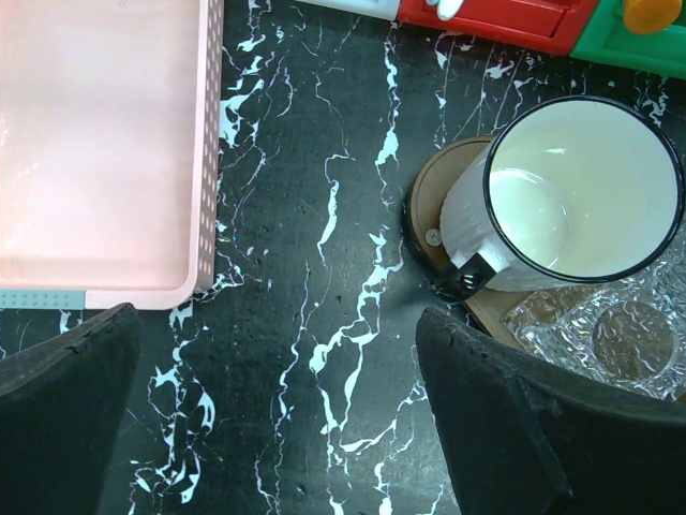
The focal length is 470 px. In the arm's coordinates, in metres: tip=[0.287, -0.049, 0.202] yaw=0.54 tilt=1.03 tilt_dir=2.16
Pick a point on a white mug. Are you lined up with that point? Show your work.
White mug: pixel (562, 209)
Going straight down, the gripper lands at: (299, 326)
Error right in the picture ≈ 0.168 m
Error up in the picture ≈ 0.073 m
Picture right, in the arm's axes = (cos(yaw), sin(yaw)) = (cos(0.54), sin(0.54)) = (0.858, 0.514)
Picture up, in the arm's axes = (-sin(yaw), cos(yaw)) = (-0.514, 0.858)
Move = error right × picture right + error up × picture up = 0.168 × (0.858, 0.514) + 0.073 × (-0.514, 0.858) = (0.107, 0.149) m
New position = tip + move = (0.287, -0.049) + (0.107, 0.149) = (0.394, 0.100) m
Distance to move = √(0.107² + 0.149²) = 0.183 m
Lined up (within 0.02 m)? 0.183 ≥ 0.02, so no
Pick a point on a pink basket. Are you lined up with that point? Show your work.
Pink basket: pixel (41, 188)
Going straight down, the gripper lands at: (299, 326)
Error right in the picture ≈ -0.201 m
Error up in the picture ≈ 0.106 m
Picture right, in the arm's axes = (cos(yaw), sin(yaw)) = (cos(0.54), sin(0.54)) = (0.858, 0.514)
Picture up, in the arm's axes = (-sin(yaw), cos(yaw)) = (-0.514, 0.858)
Move = error right × picture right + error up × picture up = -0.201 × (0.858, 0.514) + 0.106 × (-0.514, 0.858) = (-0.227, -0.012) m
New position = tip + move = (0.287, -0.049) + (-0.227, -0.012) = (0.060, -0.061) m
Distance to move = √((-0.227)² + (-0.012)²) = 0.227 m
Lined up (within 0.02 m)? 0.227 ≥ 0.02, so no
